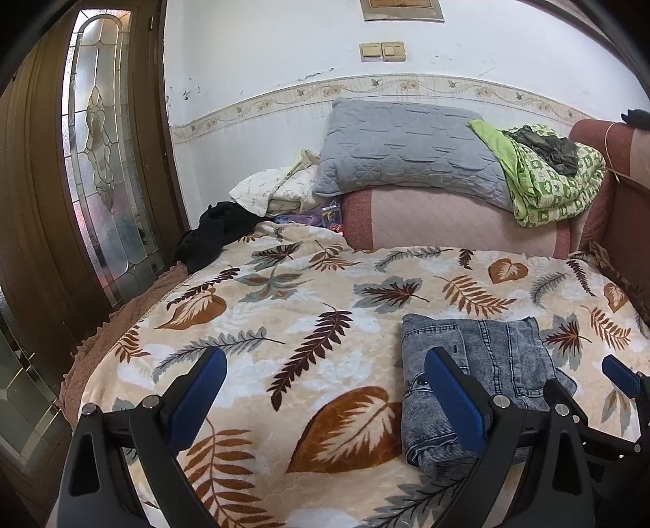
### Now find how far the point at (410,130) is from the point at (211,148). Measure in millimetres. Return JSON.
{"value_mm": 926}

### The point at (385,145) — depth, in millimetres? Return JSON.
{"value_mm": 625}

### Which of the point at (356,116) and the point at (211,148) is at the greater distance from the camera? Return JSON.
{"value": "point at (211,148)"}

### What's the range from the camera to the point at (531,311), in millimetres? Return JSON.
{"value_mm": 364}

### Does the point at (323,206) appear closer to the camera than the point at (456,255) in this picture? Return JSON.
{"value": false}

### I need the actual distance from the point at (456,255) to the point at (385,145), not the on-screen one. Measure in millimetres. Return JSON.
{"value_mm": 368}

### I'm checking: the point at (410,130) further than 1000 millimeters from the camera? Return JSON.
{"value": false}

